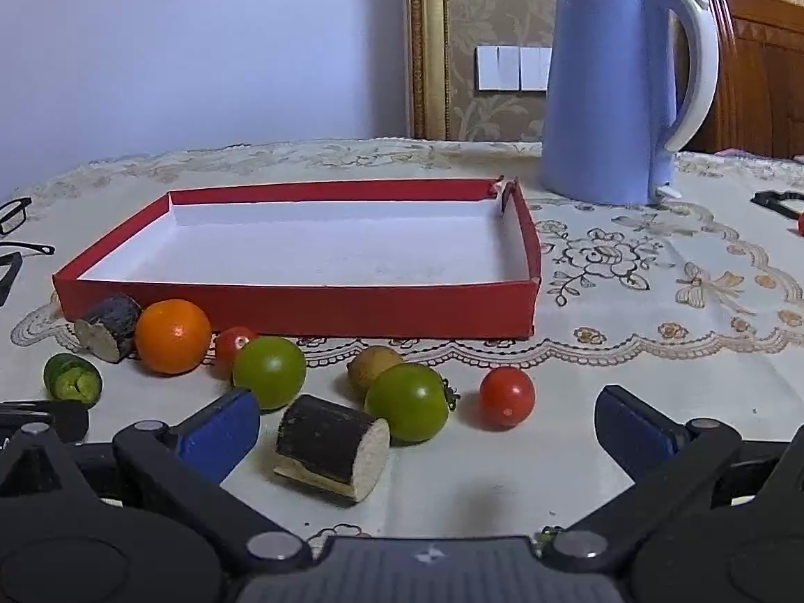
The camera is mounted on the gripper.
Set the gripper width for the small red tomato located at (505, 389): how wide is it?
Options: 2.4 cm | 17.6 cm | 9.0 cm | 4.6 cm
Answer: 2.4 cm
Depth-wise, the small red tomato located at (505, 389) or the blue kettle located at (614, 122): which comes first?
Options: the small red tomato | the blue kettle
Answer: the small red tomato
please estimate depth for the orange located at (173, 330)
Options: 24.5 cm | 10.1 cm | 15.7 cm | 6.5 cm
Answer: 24.5 cm
